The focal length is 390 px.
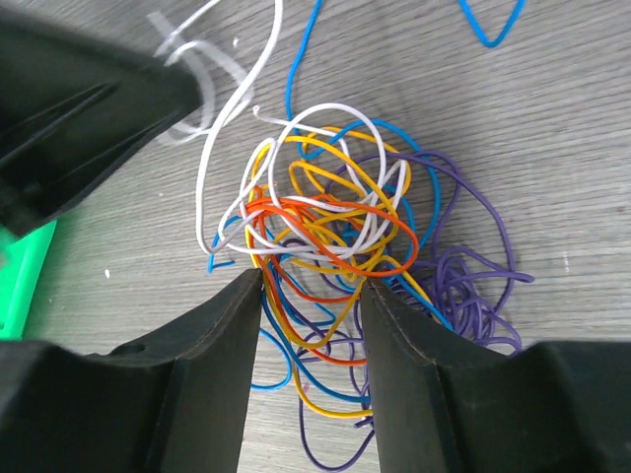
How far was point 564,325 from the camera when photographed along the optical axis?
14.7 centimetres

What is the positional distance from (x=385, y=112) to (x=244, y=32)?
72 mm

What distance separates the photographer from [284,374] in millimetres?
215

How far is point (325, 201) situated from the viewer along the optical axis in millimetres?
155

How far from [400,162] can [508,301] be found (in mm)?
70

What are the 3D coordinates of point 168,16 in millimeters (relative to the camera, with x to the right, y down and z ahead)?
(-69, -102, 177)

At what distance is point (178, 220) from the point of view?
212 millimetres

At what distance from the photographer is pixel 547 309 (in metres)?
0.147

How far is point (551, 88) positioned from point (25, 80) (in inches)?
6.48

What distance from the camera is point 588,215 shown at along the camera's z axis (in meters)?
0.133

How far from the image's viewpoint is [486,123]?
0.137m

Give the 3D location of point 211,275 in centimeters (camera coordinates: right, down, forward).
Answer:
(-5.9, 2.2, 21.5)

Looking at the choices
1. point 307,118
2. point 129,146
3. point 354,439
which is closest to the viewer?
point 129,146

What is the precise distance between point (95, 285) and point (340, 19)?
0.230 meters

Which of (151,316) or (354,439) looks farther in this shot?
(151,316)

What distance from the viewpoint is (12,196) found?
11.4cm

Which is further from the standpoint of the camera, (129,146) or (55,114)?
(129,146)
